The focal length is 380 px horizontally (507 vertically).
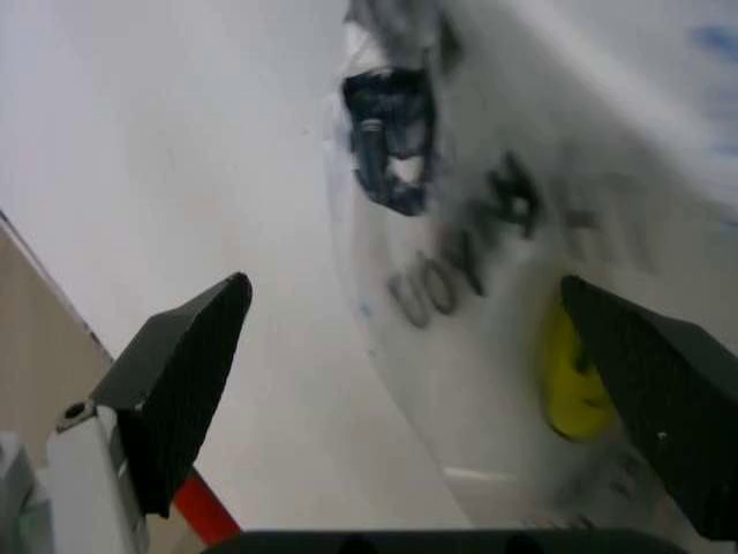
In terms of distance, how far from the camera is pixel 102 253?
1.815ft

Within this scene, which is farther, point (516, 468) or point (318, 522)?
point (318, 522)

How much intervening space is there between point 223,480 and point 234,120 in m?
0.567

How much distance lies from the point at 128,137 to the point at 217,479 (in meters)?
0.513

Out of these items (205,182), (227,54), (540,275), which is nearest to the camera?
(540,275)

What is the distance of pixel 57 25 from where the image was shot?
38.5cm

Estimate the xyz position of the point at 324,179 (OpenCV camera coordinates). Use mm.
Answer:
(-34, -61, 307)

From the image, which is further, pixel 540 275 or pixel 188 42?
pixel 188 42

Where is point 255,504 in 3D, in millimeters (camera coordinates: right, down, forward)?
(-203, 310, 686)

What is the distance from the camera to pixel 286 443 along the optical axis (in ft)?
1.735

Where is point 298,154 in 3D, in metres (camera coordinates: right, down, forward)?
(-0.056, -0.078, 0.310)

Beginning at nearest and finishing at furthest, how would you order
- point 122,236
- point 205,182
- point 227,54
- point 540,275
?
point 540,275, point 227,54, point 205,182, point 122,236

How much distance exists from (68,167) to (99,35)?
0.204 m

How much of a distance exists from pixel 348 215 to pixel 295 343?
0.613 ft

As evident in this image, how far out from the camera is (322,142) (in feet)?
0.964

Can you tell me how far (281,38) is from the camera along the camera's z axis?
0.898ft

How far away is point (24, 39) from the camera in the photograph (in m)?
0.421

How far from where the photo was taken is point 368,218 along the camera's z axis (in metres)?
0.261

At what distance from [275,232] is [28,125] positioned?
409mm

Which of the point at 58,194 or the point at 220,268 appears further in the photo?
the point at 58,194

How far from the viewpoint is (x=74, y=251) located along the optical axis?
1.956 feet

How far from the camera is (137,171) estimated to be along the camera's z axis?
42.6 cm

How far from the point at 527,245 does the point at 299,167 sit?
0.616 ft
